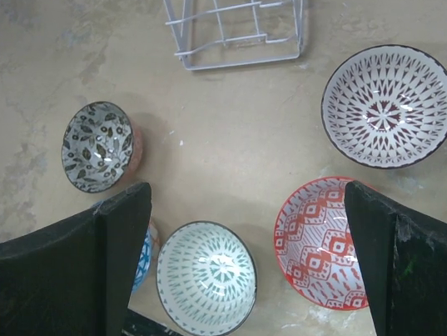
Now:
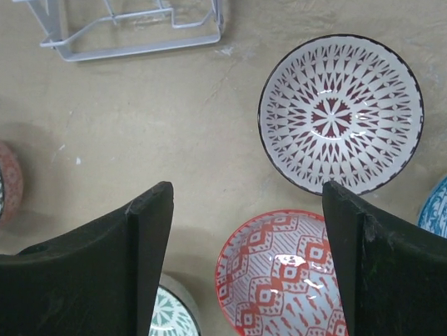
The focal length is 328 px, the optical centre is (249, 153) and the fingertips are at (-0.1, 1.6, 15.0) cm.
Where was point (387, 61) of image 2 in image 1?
[427, 65]
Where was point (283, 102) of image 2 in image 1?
[343, 99]
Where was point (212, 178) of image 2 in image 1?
[281, 163]
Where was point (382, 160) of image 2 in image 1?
[423, 145]
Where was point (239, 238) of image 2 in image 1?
[293, 205]
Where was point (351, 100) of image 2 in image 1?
[400, 102]
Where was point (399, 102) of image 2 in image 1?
[439, 100]
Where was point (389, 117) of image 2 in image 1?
[431, 114]
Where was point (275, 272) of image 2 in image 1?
[326, 245]
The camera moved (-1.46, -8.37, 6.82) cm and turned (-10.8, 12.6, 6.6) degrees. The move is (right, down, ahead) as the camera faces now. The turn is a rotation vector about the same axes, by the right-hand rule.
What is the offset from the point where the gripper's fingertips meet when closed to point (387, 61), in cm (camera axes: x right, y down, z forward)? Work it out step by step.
Match in image 1: (427, 65)
Lens distortion: small
Corrected for the turn = (427, 65) rotated by (10.8, -12.6, -6.6) degrees = (337, -11)
Disparity in y = -11 − 61 = -72 px
Pixels from centre = -11 − 153 = -164 px
Depth = (focal length × move down − pixels from centre × move ahead) / disparity = (328 × (-8.37) − (-164) × 6.82) / (-72) = (-2745.36 − (-1118.48)) / (-72) = -1626.88 / (-72) = 22.6 cm
Right of the camera = (x − centre x) × depth / focal length = (387 − 249) × 22.6 / 328 = 9.5 cm
Down from the camera = (y − centre y) × depth / focal length = (61 − 153) × 22.6 / 328 = -6.3 cm
From the fingertips = (right, down, depth) − fingertips = (9.5, -6.3, 22.6) − (-0.1, 1.6, 15.0) = (9.6, -7.9, 7.6) cm
Between the fingers? no
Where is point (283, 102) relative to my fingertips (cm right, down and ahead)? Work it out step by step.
Match in image 1: (343, 99)
Lens distortion: small
Corrected for the turn = (343, 99) rotated by (10.8, -12.6, -6.6) degrees = (261, 29)
Disparity in y = 29 − 102 = -73 px
Pixels from centre = 29 − 153 = -124 px
Depth = (focal length × move down − pixels from centre × move ahead) / disparity = (328 × (-8.37) − (-124) × 6.82) / (-73) = (-2745.36 − (-845.68)) / (-73) = -1899.68 / (-73) = 26.0 cm
Right of the camera = (x − centre x) × depth / focal length = (283 − 249) × 26.0 / 328 = 2.7 cm
Down from the camera = (y − centre y) × depth / focal length = (102 − 153) × 26.0 / 328 = -4.0 cm
From the fingertips = (right, down, depth) − fingertips = (2.7, -4.0, 26.0) − (-0.1, 1.6, 15.0) = (2.8, -5.6, 11.0) cm
Between the fingers? no
